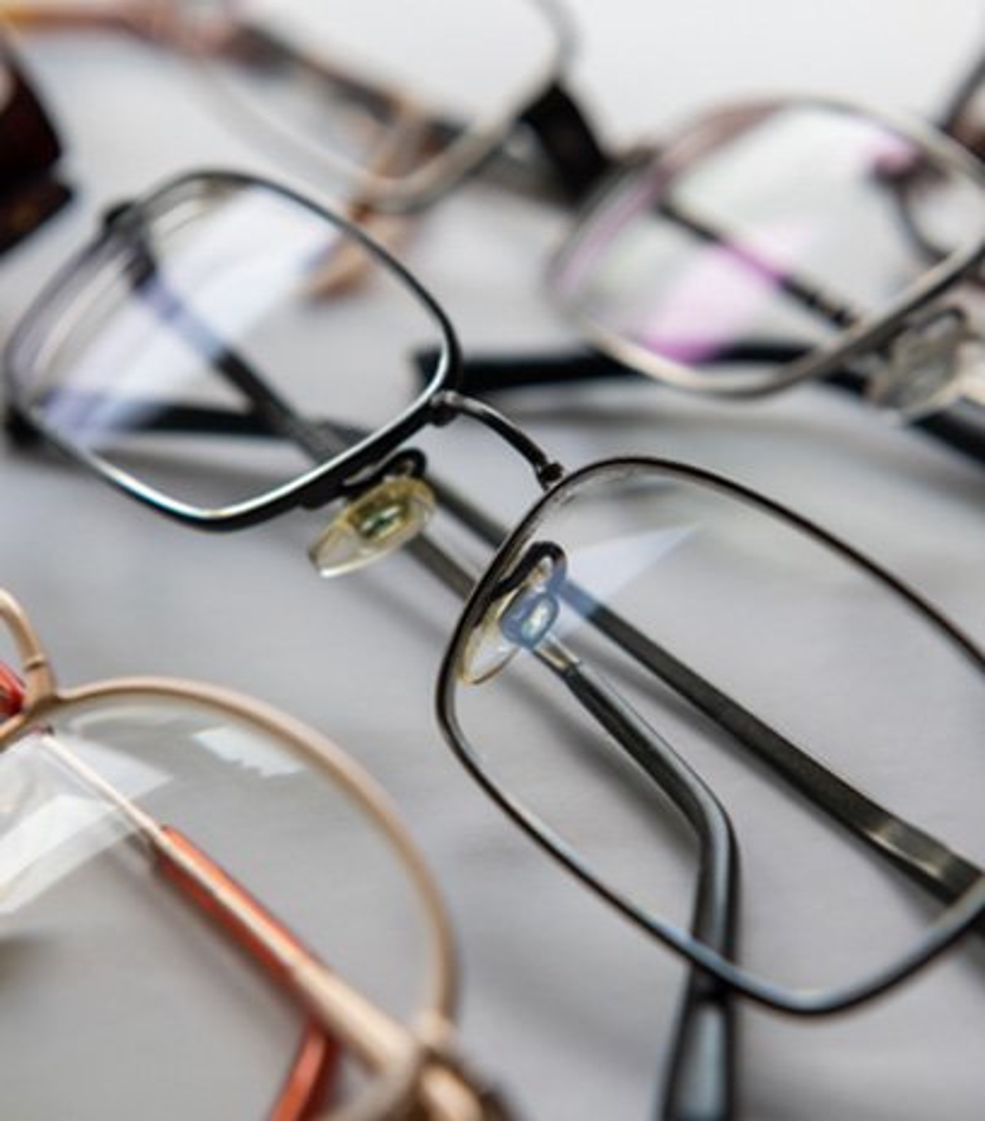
Operator: Am I right that the clear lens at column 223, row 346 is wider than 2 cm?
Robot: yes
Operator: What distance separates the clear lens at column 223, row 346 from the camera?
Robot: about 25.4 cm
